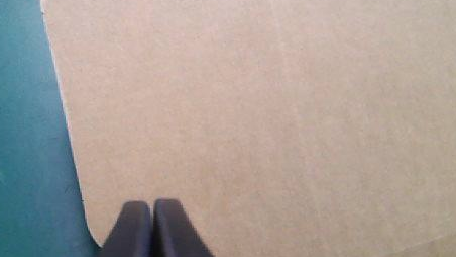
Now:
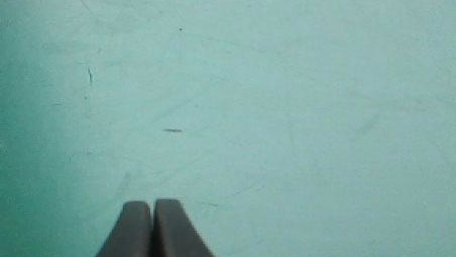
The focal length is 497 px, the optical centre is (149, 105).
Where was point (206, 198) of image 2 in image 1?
hidden
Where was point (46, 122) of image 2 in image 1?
[44, 156]
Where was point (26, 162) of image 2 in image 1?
[24, 193]
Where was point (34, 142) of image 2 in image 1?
[32, 174]
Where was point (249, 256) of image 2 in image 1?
out of view
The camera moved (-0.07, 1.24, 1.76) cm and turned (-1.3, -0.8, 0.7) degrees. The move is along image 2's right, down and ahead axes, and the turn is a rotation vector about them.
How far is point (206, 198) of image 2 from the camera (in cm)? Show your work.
Same point in image 1: hidden, so can't triangulate
Estimated depth: about 23.0 cm
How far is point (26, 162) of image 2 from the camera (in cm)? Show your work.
Same point in image 1: (24, 193)
Lens distortion: small
Without the rotation = (24, 193) rotated by (1.3, 0.8, -0.7) degrees = (33, 183)
Shift in y = 183 - 162 = 21 px
Pixels from centre = 183 - 105 = 78 px
Depth = (focal length * move down - pixels from centre * move ahead) / shift = (497 * 1.24 - 78 * 1.76) / 21 = (616.28 - 137.28) / 21 = 479 / 21 = 22.8 cm
